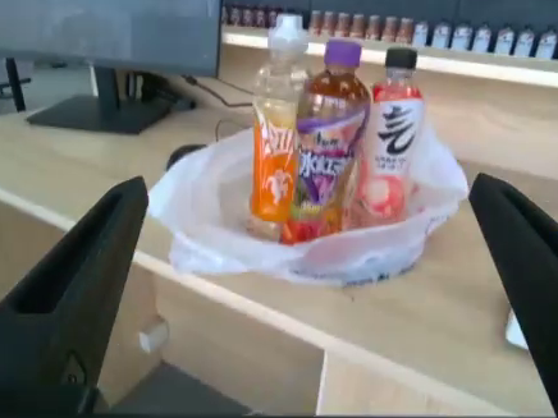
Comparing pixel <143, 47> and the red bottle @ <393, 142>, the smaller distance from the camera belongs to the red bottle @ <393, 142>.
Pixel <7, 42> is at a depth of 77.4 centimeters.
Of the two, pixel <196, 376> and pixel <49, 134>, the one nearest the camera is pixel <49, 134>.
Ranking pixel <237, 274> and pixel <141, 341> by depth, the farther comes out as pixel <141, 341>.
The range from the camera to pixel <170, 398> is 129.0 centimeters.
